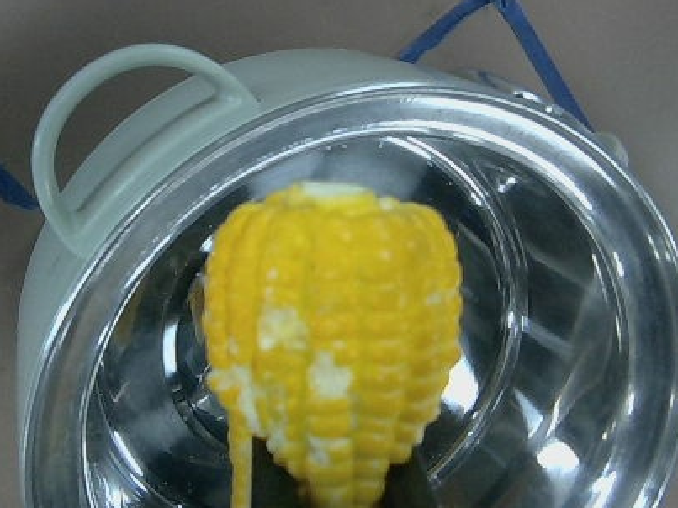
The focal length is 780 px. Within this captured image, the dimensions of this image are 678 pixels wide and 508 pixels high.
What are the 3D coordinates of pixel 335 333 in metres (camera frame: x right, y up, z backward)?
(-0.001, -0.013, -0.128)

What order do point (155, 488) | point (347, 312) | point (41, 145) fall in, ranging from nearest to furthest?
point (347, 312)
point (41, 145)
point (155, 488)

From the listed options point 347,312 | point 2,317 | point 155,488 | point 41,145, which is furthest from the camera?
point 2,317

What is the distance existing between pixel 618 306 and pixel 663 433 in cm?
5.2

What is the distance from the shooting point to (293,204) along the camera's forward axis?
0.141 metres

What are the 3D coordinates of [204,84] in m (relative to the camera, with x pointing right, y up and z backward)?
(-0.044, 0.055, -0.250)

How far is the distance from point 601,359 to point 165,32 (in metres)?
0.230

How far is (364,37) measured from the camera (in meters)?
0.367

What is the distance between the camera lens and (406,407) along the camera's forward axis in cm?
13.4

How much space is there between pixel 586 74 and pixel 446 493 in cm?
22.2

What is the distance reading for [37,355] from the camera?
22.9 centimetres

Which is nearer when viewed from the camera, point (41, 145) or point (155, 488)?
point (41, 145)

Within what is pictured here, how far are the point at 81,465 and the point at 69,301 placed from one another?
56 mm

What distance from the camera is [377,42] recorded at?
0.370 m

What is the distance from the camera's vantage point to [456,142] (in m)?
0.281

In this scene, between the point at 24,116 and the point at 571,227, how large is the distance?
0.230 m

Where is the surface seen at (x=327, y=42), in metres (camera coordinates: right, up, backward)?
(-0.005, 0.099, -0.362)

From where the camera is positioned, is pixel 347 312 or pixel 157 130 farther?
pixel 157 130

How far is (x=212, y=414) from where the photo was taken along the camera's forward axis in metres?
0.342

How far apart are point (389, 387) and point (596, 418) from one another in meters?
0.227

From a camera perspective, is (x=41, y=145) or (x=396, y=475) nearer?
(x=396, y=475)

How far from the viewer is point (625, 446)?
32.3 centimetres

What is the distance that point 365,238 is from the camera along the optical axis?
132mm
